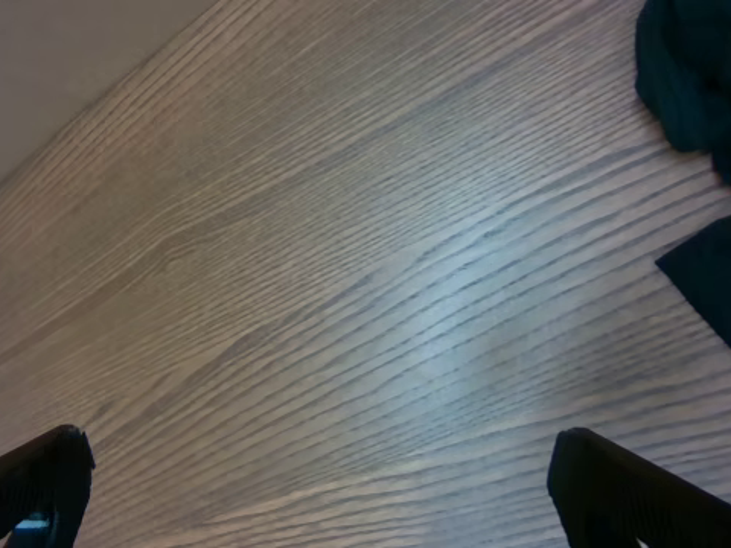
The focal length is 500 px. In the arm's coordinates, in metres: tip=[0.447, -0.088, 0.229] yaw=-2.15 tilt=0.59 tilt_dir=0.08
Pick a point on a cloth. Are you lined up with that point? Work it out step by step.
Cloth: pixel (722, 47)
Spot straight below the gripper: (464, 338)
Offset right in the image ≈ 0.128 m
Offset up in the image ≈ 0.152 m
Image right, in the arm's axes = (cos(yaw), sin(yaw)) = (cos(-2.15), sin(-2.15)) = (-0.547, -0.837)
Image up, in the arm's axes = (-sin(yaw), cos(yaw)) = (0.837, -0.547)
Move = offset right × image right + offset up × image up = 0.128 × (-0.547, -0.837) + 0.152 × (0.837, -0.547) = (0.057, -0.190) m
New position = tip + move = (0.447, -0.088) + (0.057, -0.190) = (0.504, -0.278) m
Length of the move = √(0.057² + (-0.190)²) = 0.198 m
Lined up (within 0.02 m)? 0.198 ≥ 0.02, so no
